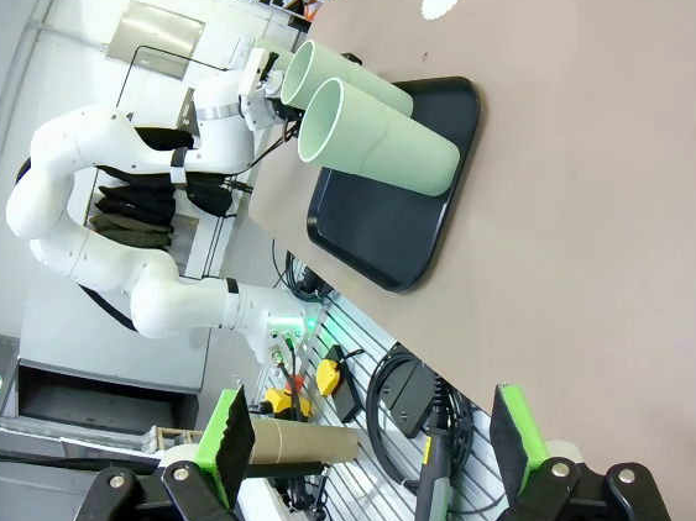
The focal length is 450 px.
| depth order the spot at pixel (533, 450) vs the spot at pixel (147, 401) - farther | The spot at pixel (147, 401) |
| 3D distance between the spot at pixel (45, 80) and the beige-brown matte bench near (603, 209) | 4.56 m |
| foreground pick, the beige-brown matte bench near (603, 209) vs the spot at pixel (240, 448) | The spot at pixel (240, 448) |
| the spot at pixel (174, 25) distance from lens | 3.62 m |
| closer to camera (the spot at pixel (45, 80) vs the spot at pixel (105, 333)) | The spot at pixel (45, 80) |
